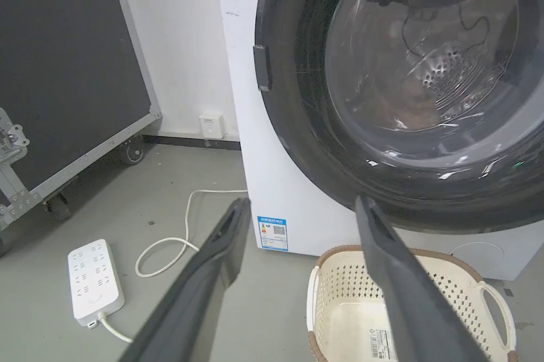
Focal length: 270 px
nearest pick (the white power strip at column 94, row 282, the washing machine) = The washing machine
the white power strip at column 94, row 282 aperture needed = 0.107 m
